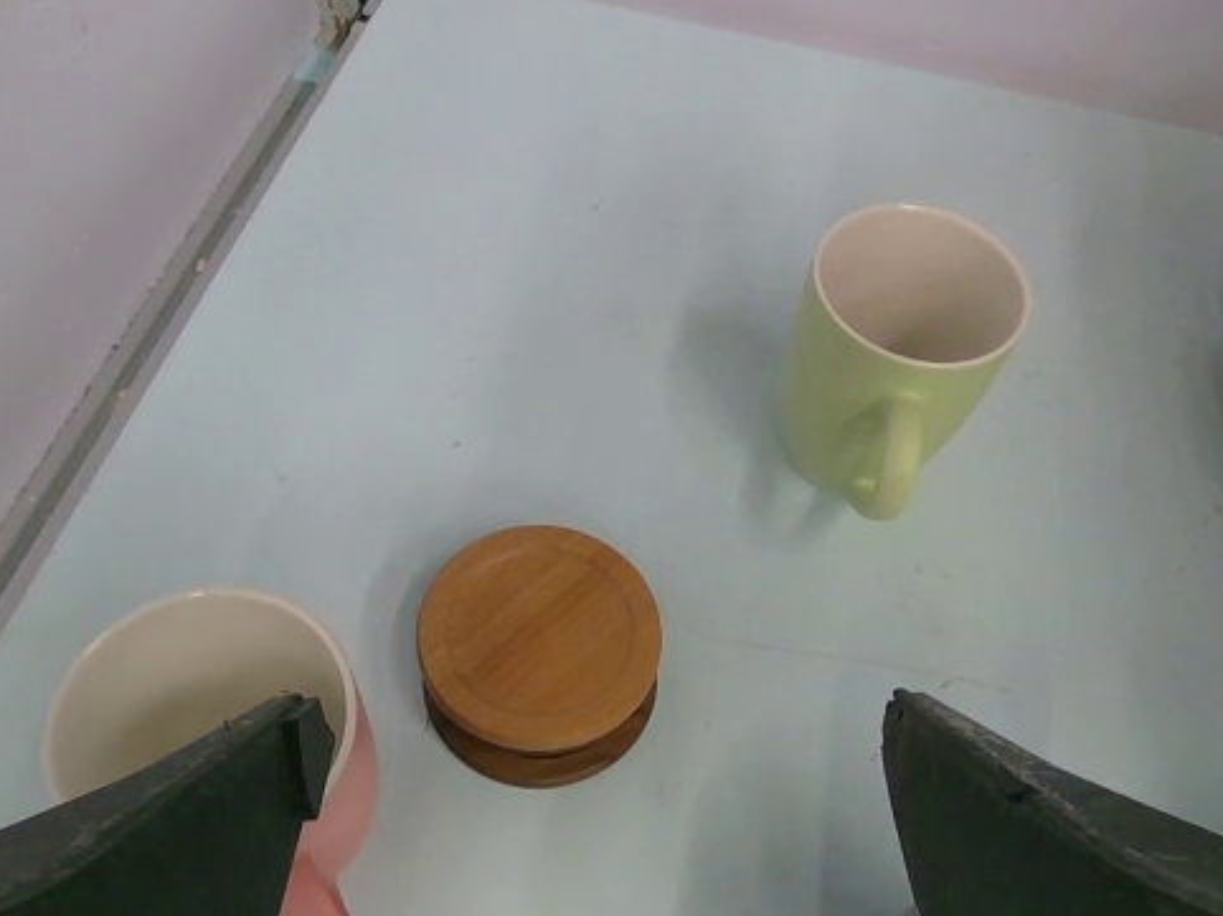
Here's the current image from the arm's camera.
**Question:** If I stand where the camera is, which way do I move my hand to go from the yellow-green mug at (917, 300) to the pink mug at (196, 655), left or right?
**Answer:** left

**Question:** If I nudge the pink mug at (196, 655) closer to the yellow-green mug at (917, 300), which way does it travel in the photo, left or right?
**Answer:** right

